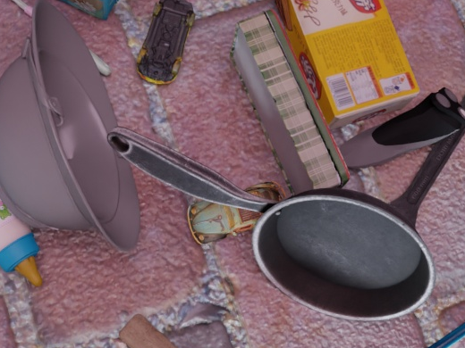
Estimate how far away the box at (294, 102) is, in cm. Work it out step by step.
Opposite edges: (245, 19), (323, 188)
Actual size ~ 20.2 cm
Apparent size = sqrt((323 - 245)**2 + (188 - 19)**2) = 186 px
Focal length ~ 820 px
Distance = focal length * actual size / apparent size = 820 * 20.2 / 186 = 89.1 cm
